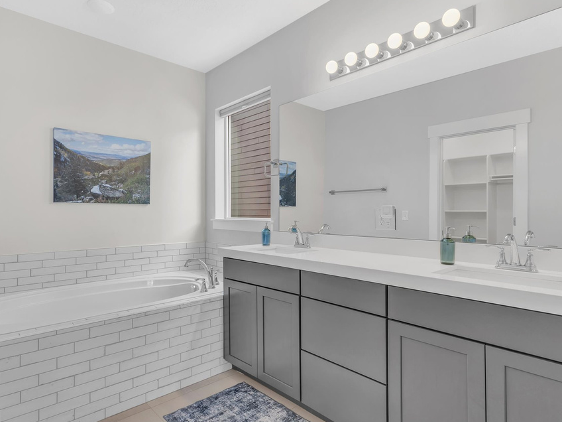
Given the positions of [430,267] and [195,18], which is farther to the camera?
[195,18]

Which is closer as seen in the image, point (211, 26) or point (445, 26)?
point (445, 26)

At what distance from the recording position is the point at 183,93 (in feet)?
11.5

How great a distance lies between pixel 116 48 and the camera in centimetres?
302

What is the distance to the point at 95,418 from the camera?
1944 mm

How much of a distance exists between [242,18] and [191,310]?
2.23m

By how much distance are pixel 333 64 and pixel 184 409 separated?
2.42 meters

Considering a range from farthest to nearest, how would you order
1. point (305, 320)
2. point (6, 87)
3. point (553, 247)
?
1. point (6, 87)
2. point (305, 320)
3. point (553, 247)

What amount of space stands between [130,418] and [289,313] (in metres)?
1.12

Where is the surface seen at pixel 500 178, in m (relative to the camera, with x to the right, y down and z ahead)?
(1.07, -0.16, 1.78)

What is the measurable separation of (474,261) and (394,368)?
72 cm

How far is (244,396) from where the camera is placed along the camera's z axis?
226 cm

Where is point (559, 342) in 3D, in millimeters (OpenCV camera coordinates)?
(899, 428, 1183)

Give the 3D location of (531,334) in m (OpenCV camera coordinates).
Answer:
(0.85, 0.42, 1.23)

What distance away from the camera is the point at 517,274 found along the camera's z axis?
5.29 ft

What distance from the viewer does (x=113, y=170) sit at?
2992 millimetres

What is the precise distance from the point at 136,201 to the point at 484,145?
8.94 ft

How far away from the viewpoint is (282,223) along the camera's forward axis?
9.37ft

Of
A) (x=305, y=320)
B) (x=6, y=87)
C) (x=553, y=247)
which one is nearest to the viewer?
(x=553, y=247)

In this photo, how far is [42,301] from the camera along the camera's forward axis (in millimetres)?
2499

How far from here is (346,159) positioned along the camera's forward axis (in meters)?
2.42

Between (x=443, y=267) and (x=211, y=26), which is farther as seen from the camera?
(x=211, y=26)

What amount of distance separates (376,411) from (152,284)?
2.18 metres
